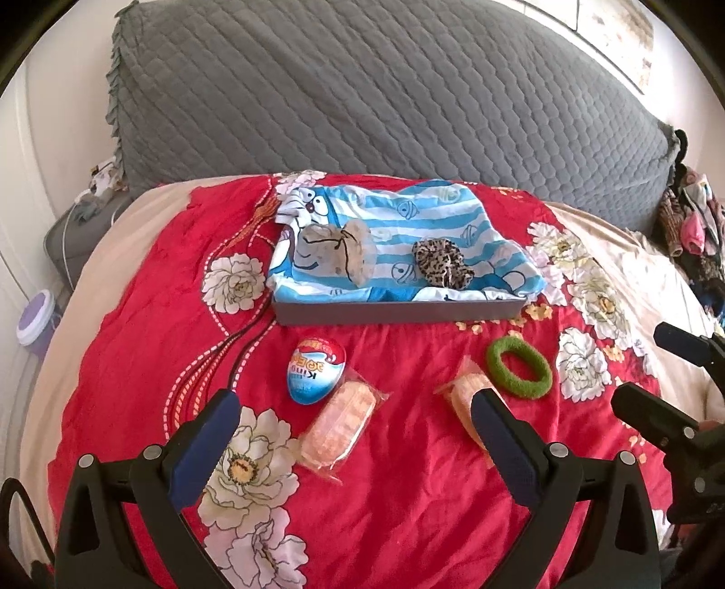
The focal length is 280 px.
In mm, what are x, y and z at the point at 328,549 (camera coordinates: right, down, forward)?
(-24, 191, 163)

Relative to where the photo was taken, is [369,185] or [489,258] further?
[369,185]

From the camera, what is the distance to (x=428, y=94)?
0.498m

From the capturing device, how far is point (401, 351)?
29.6cm

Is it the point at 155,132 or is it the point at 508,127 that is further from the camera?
the point at 508,127

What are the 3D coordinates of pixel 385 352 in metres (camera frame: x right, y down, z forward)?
(0.029, 0.045, 0.296)

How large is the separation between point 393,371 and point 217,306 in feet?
0.729

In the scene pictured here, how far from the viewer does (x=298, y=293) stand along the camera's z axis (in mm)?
277

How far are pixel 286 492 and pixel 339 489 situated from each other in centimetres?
4.6

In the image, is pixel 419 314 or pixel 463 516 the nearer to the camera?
pixel 463 516

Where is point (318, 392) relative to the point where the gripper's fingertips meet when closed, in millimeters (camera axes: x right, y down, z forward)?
(-36, 40, 115)

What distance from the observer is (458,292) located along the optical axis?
11.88 inches

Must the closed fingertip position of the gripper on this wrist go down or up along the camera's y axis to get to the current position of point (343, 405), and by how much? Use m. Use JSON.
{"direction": "down", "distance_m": 0.049}

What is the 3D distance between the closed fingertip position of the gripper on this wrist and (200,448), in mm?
78

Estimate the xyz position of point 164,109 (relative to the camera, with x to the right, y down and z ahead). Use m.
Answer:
(-0.468, -0.484, 0.422)

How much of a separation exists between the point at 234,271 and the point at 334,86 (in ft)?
1.552

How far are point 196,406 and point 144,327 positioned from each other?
13.5 centimetres

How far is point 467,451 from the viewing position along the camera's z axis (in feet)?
0.737

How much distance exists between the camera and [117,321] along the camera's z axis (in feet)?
0.888

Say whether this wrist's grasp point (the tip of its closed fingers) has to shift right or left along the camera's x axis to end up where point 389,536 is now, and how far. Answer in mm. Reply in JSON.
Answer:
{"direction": "right", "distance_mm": 25}

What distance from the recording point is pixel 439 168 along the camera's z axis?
0.630m

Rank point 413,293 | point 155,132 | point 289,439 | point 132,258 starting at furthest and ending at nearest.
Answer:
point 155,132 → point 132,258 → point 413,293 → point 289,439

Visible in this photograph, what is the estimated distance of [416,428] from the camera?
9.39 inches

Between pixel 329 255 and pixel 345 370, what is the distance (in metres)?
0.141

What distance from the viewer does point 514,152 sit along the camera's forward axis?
597mm

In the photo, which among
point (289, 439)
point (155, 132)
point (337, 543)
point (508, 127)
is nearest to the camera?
point (337, 543)

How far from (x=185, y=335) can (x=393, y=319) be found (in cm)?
24.1
